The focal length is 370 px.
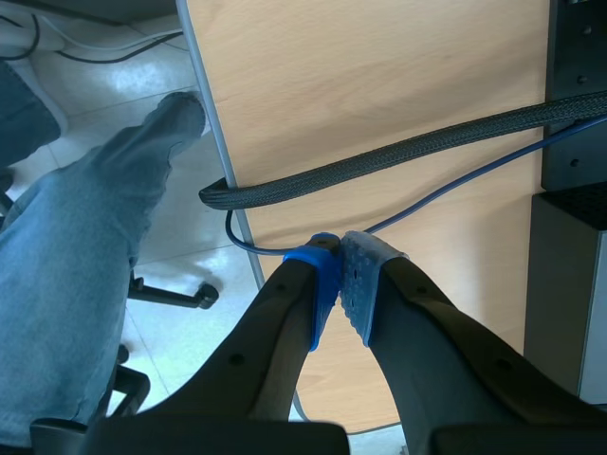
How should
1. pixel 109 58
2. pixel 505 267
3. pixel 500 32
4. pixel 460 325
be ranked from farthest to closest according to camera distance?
pixel 109 58 > pixel 505 267 > pixel 500 32 > pixel 460 325

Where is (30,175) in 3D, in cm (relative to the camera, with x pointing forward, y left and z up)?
(104.3, 77.9, 16.7)

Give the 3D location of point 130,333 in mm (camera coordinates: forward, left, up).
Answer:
(1220, 579, -325)

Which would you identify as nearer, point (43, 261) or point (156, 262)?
point (43, 261)

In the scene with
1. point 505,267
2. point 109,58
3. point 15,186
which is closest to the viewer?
point 505,267

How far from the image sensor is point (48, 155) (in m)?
1.021

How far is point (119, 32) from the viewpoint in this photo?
0.905 m

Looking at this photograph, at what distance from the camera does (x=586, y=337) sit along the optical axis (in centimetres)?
26.9

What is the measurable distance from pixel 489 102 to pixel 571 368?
0.714ft

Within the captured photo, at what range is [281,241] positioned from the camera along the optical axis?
1.017ft

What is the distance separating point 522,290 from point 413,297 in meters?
0.304

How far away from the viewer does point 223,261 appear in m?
1.122

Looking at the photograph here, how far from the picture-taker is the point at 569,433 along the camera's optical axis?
45 millimetres

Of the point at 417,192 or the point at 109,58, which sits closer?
the point at 417,192

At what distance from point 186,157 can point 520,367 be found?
102.4 centimetres

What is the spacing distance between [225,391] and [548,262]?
312 millimetres

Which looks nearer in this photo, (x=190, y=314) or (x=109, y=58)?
(x=109, y=58)

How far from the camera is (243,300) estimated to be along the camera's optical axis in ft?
3.870

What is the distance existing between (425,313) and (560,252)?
256 mm

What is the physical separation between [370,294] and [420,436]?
0.127ft

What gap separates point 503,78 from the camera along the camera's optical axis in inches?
10.36

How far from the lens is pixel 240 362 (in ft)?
0.224

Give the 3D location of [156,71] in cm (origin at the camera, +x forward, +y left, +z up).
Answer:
(94.4, 38.1, 41.7)
